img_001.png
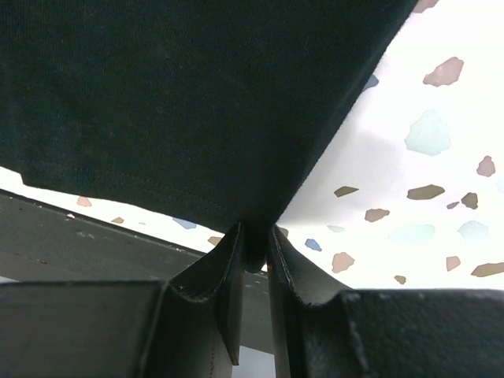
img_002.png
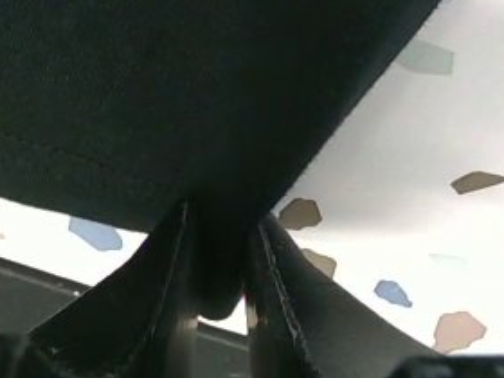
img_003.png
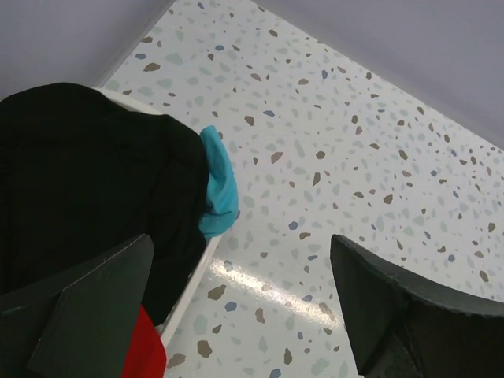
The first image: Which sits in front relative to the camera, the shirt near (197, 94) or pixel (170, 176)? the shirt near (197, 94)
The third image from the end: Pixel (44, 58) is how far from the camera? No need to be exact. ~105mm
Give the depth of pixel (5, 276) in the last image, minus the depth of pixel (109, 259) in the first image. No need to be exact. 47mm
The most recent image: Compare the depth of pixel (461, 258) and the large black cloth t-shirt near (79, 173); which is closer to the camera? the large black cloth t-shirt near (79, 173)
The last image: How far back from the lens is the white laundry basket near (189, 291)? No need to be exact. ~303mm
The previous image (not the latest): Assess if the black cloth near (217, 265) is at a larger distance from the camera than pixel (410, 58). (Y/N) Y
